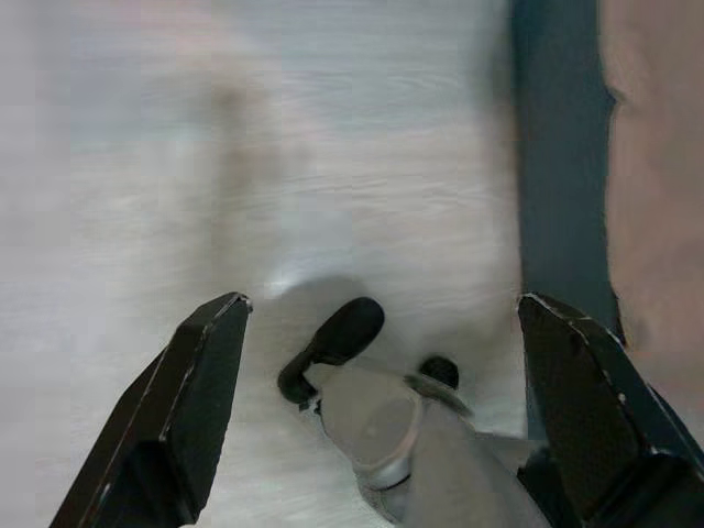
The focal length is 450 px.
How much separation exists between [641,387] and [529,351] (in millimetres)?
31

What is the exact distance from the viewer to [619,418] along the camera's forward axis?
7.2 cm

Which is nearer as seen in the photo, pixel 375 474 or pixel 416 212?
pixel 375 474

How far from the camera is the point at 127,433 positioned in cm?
6.7

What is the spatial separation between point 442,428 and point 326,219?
44.7 centimetres

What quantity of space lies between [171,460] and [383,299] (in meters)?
0.65

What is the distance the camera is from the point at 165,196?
662 mm

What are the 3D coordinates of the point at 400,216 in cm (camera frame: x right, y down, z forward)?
(7.1, -7.3, 72.9)

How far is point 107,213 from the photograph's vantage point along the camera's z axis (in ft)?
2.14

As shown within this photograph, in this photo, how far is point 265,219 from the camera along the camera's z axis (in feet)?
2.25

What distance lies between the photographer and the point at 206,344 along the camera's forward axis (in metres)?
0.08

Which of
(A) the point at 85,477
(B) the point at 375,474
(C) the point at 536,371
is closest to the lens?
(A) the point at 85,477

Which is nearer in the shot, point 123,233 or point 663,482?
point 663,482

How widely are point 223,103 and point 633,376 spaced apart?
0.70 m

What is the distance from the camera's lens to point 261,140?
0.68 m

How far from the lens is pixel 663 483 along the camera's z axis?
2.66 inches

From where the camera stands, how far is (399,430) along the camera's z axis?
313 millimetres

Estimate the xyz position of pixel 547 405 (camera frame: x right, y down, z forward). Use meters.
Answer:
(0.040, 0.031, 0.094)

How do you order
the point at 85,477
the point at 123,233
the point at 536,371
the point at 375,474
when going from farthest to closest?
the point at 123,233 > the point at 375,474 > the point at 536,371 > the point at 85,477

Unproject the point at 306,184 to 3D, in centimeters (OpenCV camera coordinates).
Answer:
(-7.8, -11.8, 68.7)

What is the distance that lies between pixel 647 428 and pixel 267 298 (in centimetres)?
64.4

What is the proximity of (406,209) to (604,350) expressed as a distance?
2.143 ft

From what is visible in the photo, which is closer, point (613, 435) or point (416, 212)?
point (613, 435)
